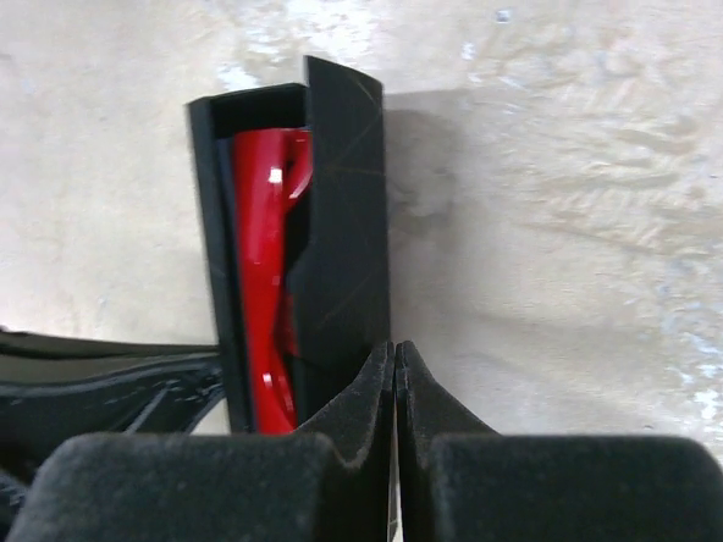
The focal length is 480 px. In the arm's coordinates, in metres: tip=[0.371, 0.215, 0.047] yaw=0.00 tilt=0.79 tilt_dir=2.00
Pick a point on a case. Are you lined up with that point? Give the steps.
Case: at (348, 208)
Going straight down, the gripper lands at: (430, 325)
Gap right in the picture ≈ -0.016 m
Gap up in the picture ≈ 0.044 m
Picture right, in the arm's axes = (cos(yaw), sin(yaw)) = (cos(0.00), sin(0.00)) = (1.000, 0.000)
Picture up, in the arm's axes = (-sin(yaw), cos(yaw)) = (0.000, 1.000)
Move = gap right * picture right + gap up * picture up = -0.016 * (1.000, 0.000) + 0.044 * (0.000, 1.000) = (-0.016, 0.044) m
Goal = tip + move = (0.371, 0.215) + (-0.016, 0.044) = (0.355, 0.259) m
Distance to move = sqrt((-0.016)^2 + 0.044^2) = 0.047 m
Lined up (within 0.02 m)? 0.047 >= 0.02, so no
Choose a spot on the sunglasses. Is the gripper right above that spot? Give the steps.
Sunglasses: at (261, 244)
Going straight down, the gripper lands at: (430, 325)
Gap right in the picture ≈ -0.049 m
Gap up in the picture ≈ 0.032 m
Picture right, in the arm's axes = (cos(yaw), sin(yaw)) = (cos(0.00), sin(0.00)) = (1.000, 0.000)
Picture up, in the arm's axes = (-sin(yaw), cos(yaw)) = (0.000, 1.000)
Move = gap right * picture right + gap up * picture up = -0.049 * (1.000, 0.000) + 0.032 * (0.000, 1.000) = (-0.049, 0.032) m
Goal = tip + move = (0.371, 0.215) + (-0.049, 0.032) = (0.322, 0.247) m
Distance to move = sqrt((-0.049)^2 + 0.032^2) = 0.059 m
Lined up (within 0.02 m)? 0.059 >= 0.02, so no
